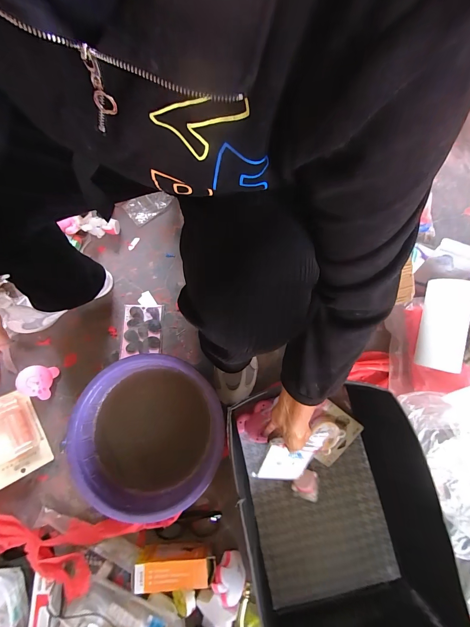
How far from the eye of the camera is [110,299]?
2.223 ft

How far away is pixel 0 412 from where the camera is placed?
570 mm

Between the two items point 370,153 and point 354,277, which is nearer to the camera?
point 370,153

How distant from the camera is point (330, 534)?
0.571m

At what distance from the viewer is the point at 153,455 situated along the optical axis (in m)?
0.583

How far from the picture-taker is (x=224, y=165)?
8.03 inches

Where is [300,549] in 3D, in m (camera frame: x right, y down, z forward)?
(0.139, 0.499, 0.570)

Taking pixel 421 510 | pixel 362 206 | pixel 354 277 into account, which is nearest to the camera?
pixel 362 206

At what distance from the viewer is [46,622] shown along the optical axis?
50.1 centimetres

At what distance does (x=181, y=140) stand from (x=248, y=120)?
0.183 ft

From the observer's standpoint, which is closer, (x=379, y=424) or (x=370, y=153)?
(x=370, y=153)

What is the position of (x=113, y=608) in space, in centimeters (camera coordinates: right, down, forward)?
(-21.5, 52.2, 47.8)

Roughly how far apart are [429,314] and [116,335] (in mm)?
686

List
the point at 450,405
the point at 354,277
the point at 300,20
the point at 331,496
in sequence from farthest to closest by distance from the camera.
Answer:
the point at 331,496 → the point at 450,405 → the point at 354,277 → the point at 300,20

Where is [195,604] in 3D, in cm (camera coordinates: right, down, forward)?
(-7.4, 55.1, 51.1)

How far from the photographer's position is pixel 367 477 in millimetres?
590

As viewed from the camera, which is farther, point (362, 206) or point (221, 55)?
point (362, 206)

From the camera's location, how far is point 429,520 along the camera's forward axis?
43.0 centimetres

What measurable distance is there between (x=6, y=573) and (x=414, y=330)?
94.8cm

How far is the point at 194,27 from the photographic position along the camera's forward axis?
120 millimetres

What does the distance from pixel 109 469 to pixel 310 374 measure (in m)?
0.468

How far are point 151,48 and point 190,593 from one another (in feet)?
2.538

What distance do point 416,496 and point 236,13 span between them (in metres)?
0.627
